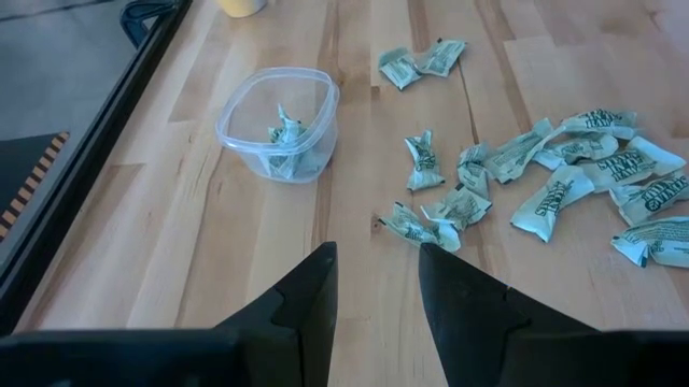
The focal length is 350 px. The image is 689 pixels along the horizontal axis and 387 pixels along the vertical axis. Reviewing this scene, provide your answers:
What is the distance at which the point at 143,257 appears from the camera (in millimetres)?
276

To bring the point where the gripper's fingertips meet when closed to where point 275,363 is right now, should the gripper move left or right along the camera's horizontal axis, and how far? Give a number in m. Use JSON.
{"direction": "left", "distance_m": 0.020}

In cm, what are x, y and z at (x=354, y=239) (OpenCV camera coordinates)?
(0.5, 3.0, 25.1)

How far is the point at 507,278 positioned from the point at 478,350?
0.167 m

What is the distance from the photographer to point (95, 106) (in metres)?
2.028

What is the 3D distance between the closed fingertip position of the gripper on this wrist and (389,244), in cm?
13.6

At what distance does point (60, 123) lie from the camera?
2009mm

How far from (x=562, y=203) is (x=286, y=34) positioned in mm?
351

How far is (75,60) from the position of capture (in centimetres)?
238.7

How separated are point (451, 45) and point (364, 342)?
28.8cm

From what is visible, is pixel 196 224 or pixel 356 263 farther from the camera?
pixel 196 224

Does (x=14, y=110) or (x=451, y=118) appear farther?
(x=14, y=110)

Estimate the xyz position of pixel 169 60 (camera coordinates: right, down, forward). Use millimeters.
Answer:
(-226, -173, 438)

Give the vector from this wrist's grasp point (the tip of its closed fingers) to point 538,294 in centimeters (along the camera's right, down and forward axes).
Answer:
(10.4, 3.9, 9.8)

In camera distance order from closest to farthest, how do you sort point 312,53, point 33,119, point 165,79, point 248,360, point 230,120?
1. point 248,360
2. point 230,120
3. point 312,53
4. point 165,79
5. point 33,119

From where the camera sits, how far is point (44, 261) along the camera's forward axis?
286 millimetres

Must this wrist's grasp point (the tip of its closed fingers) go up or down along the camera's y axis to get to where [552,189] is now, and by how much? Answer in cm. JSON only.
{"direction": "up", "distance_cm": 2.4}

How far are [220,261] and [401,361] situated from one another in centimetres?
14.8

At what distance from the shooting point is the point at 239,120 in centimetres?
29.5

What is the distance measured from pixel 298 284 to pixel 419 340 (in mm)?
155

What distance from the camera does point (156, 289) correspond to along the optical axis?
0.257 m

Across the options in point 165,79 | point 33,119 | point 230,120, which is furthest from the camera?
point 33,119

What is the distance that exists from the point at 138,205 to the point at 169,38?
27.5 cm

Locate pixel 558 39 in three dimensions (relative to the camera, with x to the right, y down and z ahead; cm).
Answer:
(20.0, -15.1, 32.9)

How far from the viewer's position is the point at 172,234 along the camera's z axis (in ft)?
0.927

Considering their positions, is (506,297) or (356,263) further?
(356,263)

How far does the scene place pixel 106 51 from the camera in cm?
238.7
